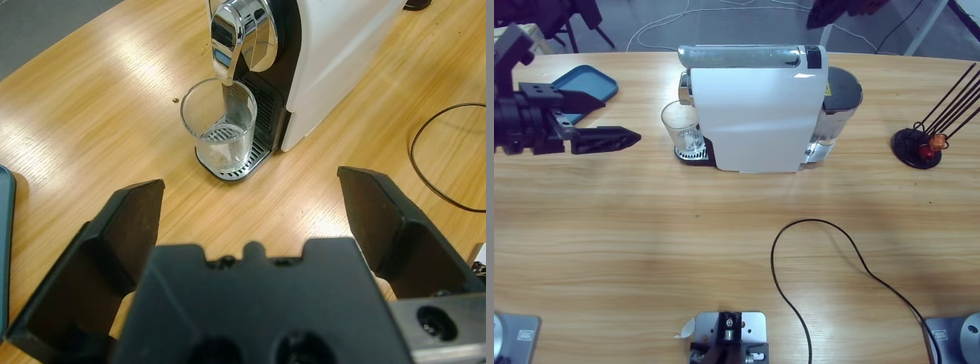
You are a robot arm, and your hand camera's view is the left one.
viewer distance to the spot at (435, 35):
0.40 m
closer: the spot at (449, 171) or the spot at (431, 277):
the spot at (431, 277)
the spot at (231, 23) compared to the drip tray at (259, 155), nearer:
the spot at (231, 23)
